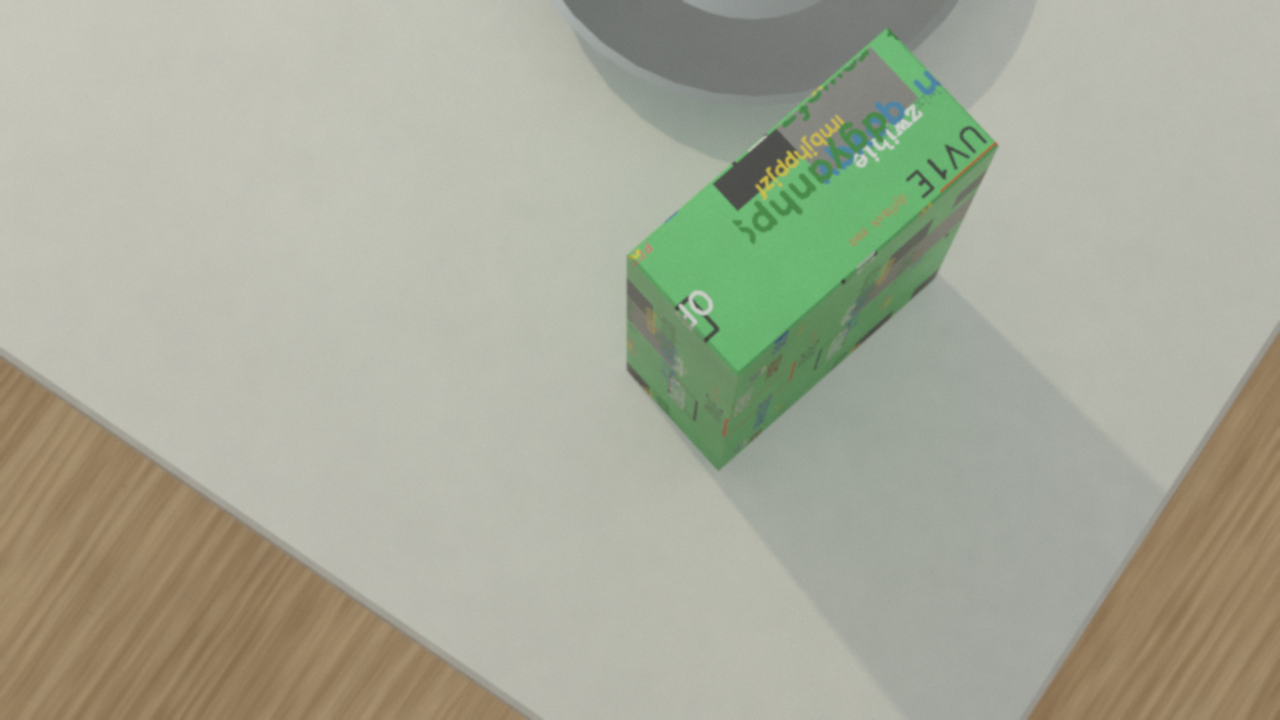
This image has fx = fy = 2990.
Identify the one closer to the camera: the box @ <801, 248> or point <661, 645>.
The box @ <801, 248>.
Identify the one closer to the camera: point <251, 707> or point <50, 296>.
Point <50, 296>.
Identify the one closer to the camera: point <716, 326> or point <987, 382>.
Point <716, 326>.
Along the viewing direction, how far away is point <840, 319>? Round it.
0.81 m.
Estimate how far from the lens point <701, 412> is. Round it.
0.84 m.
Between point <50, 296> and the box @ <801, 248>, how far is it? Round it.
0.27 m.
